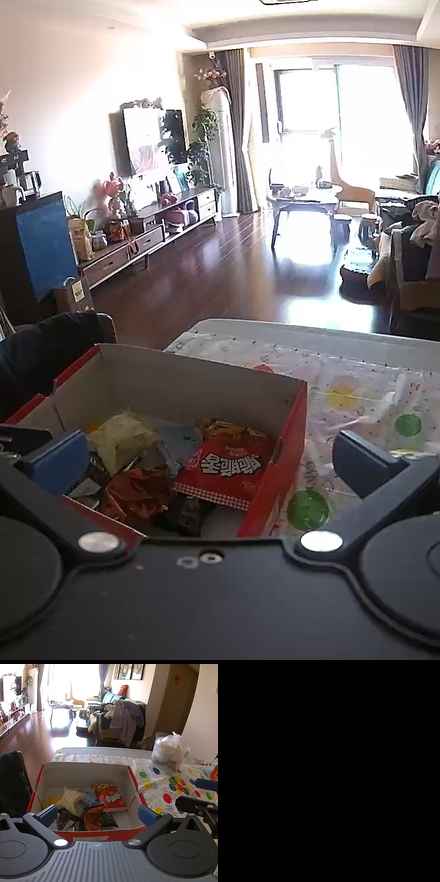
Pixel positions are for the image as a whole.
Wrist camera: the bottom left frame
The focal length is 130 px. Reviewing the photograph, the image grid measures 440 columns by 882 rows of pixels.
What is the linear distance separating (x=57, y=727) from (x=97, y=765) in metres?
2.844

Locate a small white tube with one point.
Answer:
(141,788)

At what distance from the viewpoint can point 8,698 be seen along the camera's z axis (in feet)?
6.863

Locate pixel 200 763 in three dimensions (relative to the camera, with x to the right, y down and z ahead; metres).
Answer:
(0.773, -0.083, 0.844)

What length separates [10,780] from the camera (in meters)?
0.460

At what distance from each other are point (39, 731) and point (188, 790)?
300.6 centimetres

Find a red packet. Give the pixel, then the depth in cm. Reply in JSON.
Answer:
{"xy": [113, 798], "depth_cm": 38.2}

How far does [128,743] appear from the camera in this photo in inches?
82.83

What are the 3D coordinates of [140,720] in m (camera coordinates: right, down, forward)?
(0.530, -0.874, 1.925)

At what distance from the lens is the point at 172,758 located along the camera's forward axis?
0.604 meters

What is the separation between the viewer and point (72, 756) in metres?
0.578

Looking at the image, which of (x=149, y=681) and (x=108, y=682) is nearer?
(x=149, y=681)

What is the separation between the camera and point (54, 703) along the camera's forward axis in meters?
2.882

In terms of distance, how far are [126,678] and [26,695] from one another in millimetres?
3206

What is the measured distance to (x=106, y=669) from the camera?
10.964 feet

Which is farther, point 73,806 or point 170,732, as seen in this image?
point 170,732

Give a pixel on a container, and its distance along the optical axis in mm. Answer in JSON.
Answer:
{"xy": [169, 753], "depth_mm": 589}

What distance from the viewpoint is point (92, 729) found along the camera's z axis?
2093 mm

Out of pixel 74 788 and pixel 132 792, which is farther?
pixel 74 788

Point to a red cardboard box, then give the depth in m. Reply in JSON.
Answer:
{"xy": [133, 778], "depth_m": 0.374}

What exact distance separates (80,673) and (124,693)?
2.124 m
